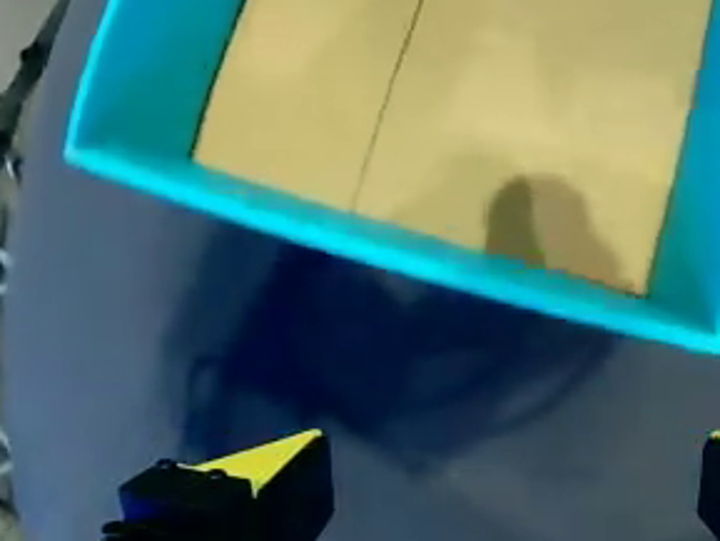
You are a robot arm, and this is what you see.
What's the range from the camera to point column 200, row 123?
(A) 79.3 centimeters (B) 40.0 centimeters
(B) 40.0 centimeters
Need depth of point column 188, row 415 from the camera.
(A) 82.9 centimeters (B) 43.0 centimeters
(B) 43.0 centimeters
How far from the camera would you say point column 459, row 200 is?
(A) 35.1 centimeters (B) 23.7 centimeters
(A) 35.1 centimeters
Give me the depth of point column 150, row 292.
(A) 62.3 centimeters (B) 42.9 centimeters
(B) 42.9 centimeters
